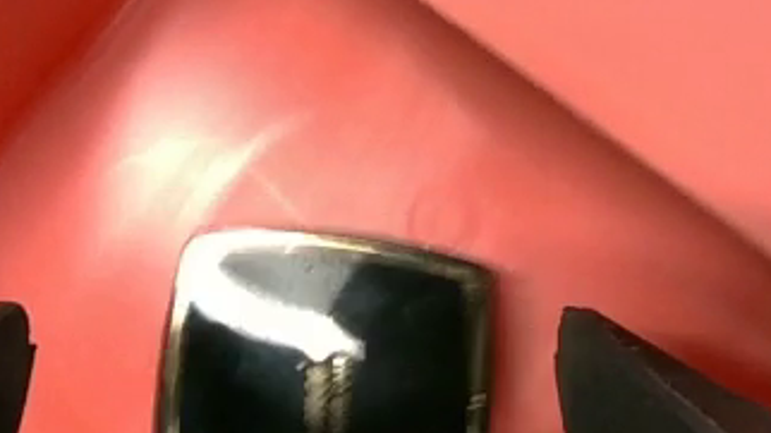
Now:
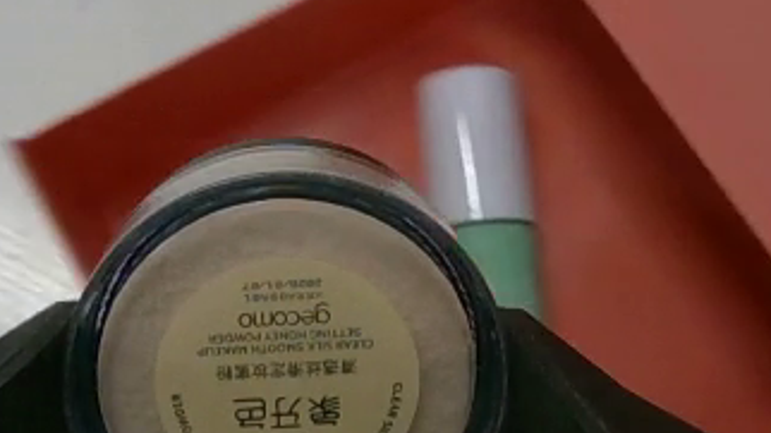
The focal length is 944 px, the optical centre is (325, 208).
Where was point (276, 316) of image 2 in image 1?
out of view
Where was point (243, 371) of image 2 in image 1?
out of view
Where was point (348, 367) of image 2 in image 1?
out of view
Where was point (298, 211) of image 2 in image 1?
out of view
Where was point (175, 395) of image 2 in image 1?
out of view
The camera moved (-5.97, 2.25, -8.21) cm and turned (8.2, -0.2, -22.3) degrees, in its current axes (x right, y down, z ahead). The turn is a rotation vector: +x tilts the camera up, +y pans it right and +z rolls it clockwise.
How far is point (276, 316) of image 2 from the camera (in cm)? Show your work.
Match in image 1: out of view, so can't triangulate
Depth by eye: about 12.7 cm
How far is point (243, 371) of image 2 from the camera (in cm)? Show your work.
Match in image 1: out of view, so can't triangulate
Depth by eye: about 12.7 cm
